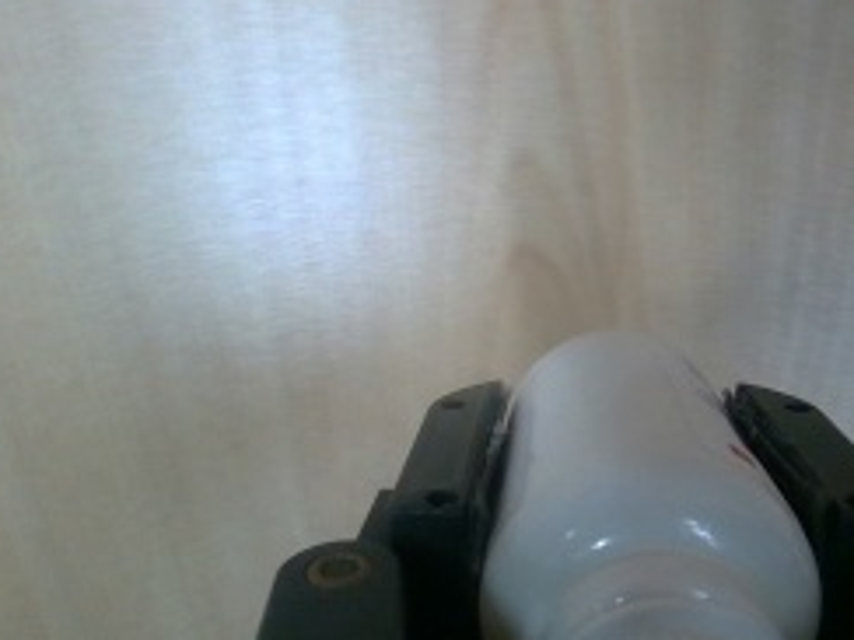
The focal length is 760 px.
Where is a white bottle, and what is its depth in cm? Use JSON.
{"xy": [649, 585], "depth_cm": 6.7}
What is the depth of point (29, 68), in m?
0.115
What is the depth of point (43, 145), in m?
0.120
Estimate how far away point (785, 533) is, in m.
0.073
